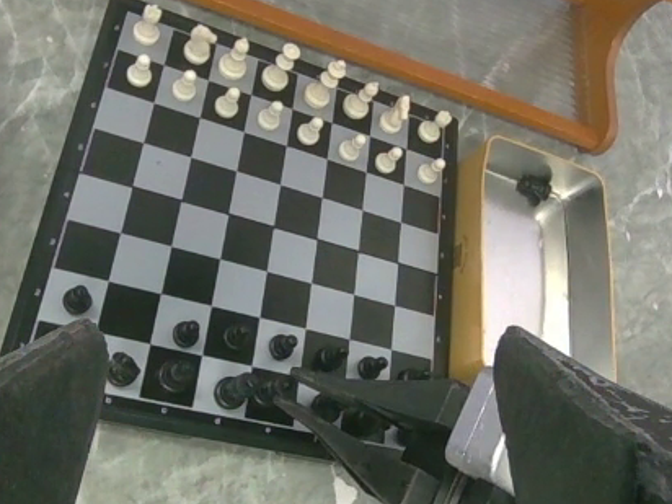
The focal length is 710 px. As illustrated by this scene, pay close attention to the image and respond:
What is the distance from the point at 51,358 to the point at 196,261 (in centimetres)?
32.4

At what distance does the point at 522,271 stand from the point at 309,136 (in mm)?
206

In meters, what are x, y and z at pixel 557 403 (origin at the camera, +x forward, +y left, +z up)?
(0.107, -0.033, -0.023)

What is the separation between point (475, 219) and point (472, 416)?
25.9cm

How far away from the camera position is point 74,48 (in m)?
0.47

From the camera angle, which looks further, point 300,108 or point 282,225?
point 300,108

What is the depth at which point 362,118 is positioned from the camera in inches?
21.00

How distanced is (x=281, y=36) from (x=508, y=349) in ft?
1.48

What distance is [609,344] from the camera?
52.1 cm

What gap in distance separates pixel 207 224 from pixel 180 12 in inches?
6.79

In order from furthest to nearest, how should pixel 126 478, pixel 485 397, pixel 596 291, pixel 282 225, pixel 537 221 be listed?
pixel 537 221 → pixel 596 291 → pixel 282 225 → pixel 126 478 → pixel 485 397

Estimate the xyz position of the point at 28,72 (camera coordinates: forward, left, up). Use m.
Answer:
(0.453, 0.200, 0.117)

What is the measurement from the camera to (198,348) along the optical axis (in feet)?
1.39

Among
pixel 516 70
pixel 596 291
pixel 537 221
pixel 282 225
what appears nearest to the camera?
pixel 282 225

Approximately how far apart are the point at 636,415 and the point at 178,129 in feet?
1.36

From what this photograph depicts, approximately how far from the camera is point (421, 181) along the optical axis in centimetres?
53.9

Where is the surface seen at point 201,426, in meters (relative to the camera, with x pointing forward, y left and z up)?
(0.408, 0.078, -0.101)

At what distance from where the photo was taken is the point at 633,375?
1.921ft

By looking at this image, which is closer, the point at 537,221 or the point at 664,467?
the point at 664,467

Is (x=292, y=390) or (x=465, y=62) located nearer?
(x=292, y=390)

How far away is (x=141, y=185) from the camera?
0.44m

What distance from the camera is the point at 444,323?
0.50 m

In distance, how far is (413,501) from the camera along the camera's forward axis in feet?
1.01
